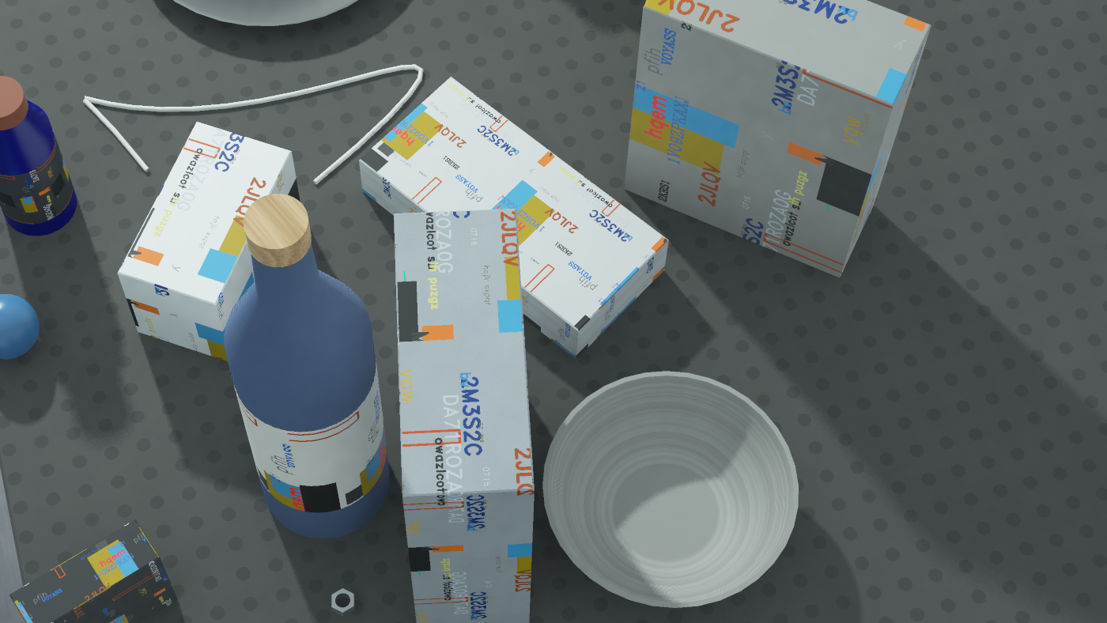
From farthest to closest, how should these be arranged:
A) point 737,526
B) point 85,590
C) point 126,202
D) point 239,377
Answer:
point 126,202
point 737,526
point 85,590
point 239,377

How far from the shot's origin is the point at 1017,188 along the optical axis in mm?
1291

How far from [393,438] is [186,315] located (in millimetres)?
144

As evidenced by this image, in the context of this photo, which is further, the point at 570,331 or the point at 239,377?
the point at 570,331

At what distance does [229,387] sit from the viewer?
120.9 centimetres

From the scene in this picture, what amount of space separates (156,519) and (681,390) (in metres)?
0.32

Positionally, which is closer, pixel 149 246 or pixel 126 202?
pixel 149 246

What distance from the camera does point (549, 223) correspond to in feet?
4.02

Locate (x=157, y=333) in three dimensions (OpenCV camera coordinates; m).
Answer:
(-0.243, 0.013, 1.216)

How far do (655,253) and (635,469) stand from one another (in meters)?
0.14

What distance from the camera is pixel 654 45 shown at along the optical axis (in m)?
1.14

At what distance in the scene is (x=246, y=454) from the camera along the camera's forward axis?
1.19m

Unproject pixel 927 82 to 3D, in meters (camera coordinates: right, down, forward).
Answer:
(0.252, -0.154, 1.329)

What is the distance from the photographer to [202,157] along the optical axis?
1198 mm

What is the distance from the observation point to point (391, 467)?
3.893 ft

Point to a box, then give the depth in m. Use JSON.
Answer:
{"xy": [202, 238], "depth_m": 1.171}

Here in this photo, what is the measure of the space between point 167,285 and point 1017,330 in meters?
0.53

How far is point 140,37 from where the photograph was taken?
1.33m
